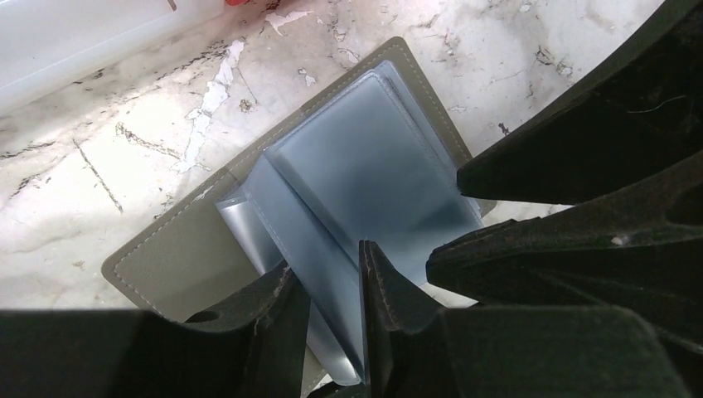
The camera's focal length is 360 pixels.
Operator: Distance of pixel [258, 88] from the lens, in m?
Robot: Somewhere near 0.155 m.
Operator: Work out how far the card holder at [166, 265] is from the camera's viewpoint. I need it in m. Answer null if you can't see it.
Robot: The depth is 0.155 m.
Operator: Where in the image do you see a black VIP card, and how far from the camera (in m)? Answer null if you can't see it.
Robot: null
